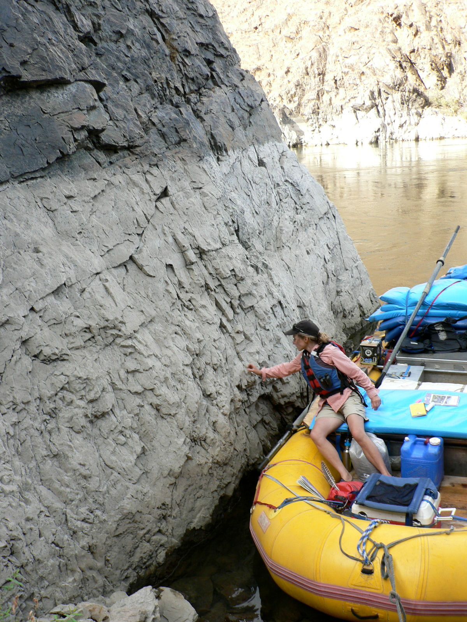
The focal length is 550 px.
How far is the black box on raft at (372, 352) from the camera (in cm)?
663.3
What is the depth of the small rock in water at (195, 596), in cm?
442.6
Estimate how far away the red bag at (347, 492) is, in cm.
452.3
